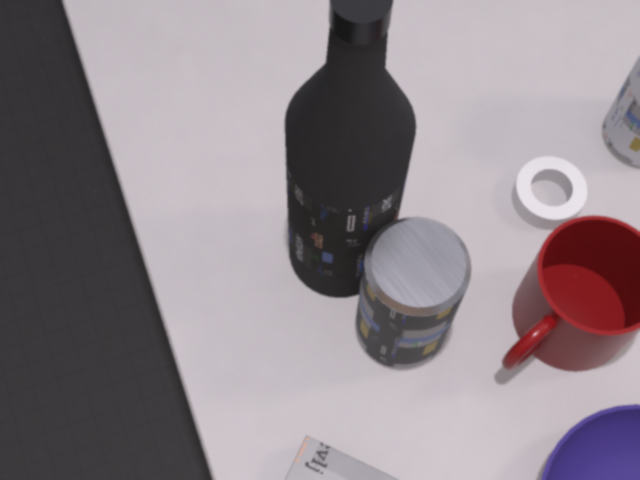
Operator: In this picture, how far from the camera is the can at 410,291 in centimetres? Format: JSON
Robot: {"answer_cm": 57.9}
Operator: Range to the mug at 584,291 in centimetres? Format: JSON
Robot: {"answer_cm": 70.7}
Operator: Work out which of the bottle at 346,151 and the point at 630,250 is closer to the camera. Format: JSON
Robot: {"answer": "bottle at 346,151"}
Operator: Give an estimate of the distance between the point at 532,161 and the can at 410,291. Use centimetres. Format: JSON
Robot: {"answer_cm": 20.9}
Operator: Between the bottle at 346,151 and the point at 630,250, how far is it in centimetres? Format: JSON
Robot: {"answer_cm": 24.7}
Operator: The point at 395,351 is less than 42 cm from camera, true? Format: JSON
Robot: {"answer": false}
